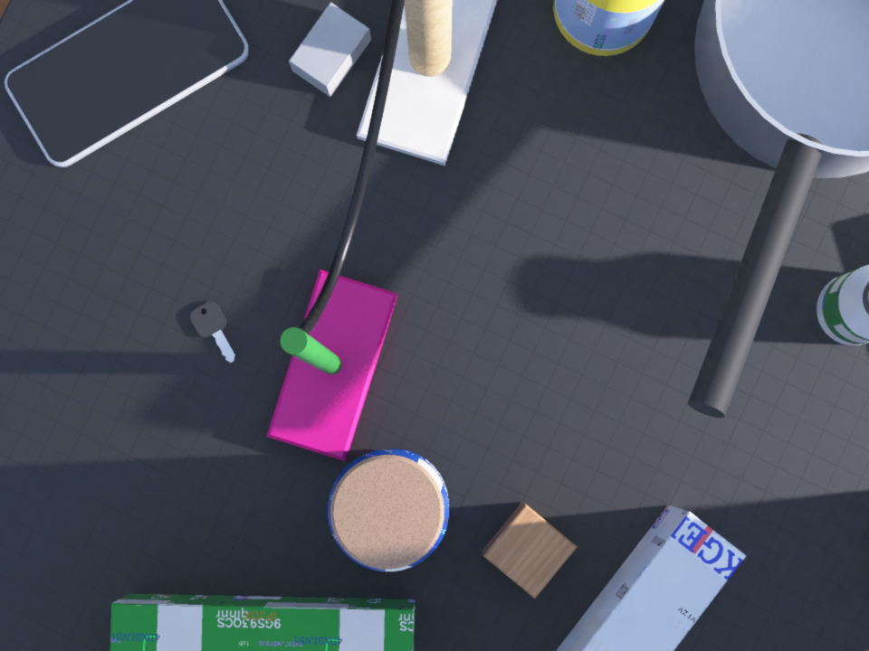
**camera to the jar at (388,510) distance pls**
90.6 centimetres

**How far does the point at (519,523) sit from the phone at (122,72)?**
37.7 centimetres

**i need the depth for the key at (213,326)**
101.5 centimetres

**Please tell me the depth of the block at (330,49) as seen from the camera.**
100.1 centimetres

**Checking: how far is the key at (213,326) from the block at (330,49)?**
18.8 centimetres

